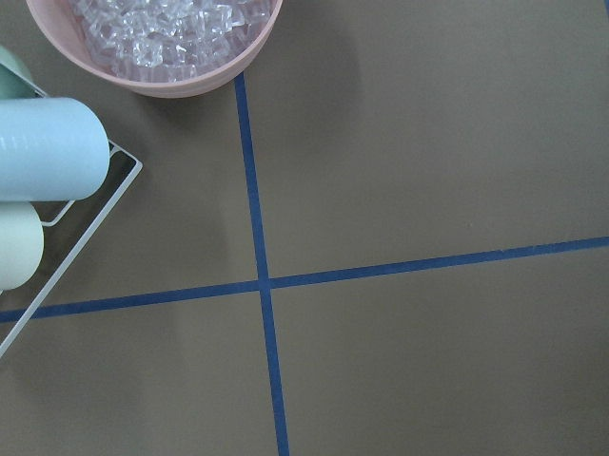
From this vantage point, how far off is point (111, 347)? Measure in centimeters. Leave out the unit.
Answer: 40
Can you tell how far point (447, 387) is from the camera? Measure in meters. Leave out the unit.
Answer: 0.42
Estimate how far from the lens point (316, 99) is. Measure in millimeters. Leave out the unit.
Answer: 431
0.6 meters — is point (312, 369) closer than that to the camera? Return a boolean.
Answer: true
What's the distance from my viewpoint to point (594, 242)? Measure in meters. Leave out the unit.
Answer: 0.44
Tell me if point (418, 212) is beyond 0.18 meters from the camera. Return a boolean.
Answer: true
